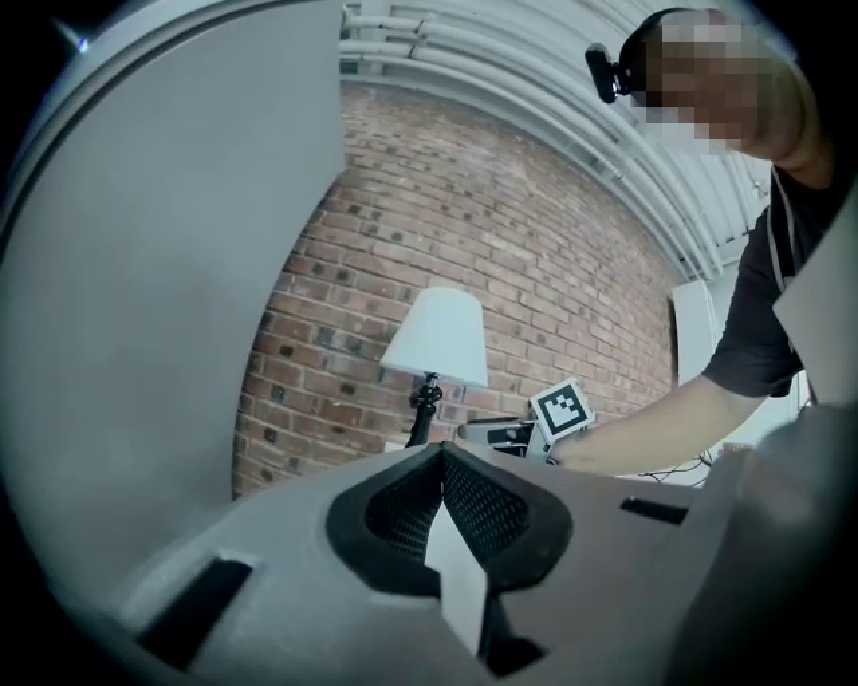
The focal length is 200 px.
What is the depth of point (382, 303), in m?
0.536
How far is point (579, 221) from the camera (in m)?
0.794
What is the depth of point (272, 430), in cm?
42.7
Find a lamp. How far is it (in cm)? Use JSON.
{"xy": [439, 342], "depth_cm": 33.3}
